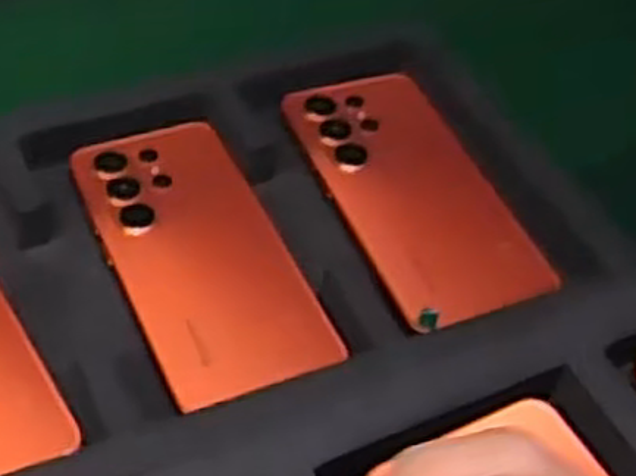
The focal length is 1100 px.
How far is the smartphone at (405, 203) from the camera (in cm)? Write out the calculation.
Edges: (351, 81), (490, 312)
Physical size across the view ~ 13.2 cm
Size in the image = sqrt((490 - 351)**2 + (312 - 81)**2) = 270 px
Depth = focal length * physical size / size in the image = 1100 * 13.2 / 270 = 53.8 cm
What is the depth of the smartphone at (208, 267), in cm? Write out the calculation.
Edges: (146, 132), (267, 386)
Physical size across the view ~ 12.9 cm
Size in the image = sqrt((267 - 146)**2 + (386 - 132)**2) = 281 px
Depth = focal length * physical size / size in the image = 1100 * 12.9 / 281 = 50.5 cm
